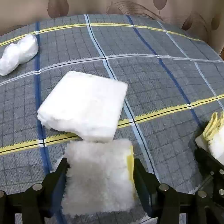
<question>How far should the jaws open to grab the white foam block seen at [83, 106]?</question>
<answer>Close to 73 millimeters.</answer>
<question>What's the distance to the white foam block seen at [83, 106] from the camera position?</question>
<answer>Maybe 123 millimeters.</answer>
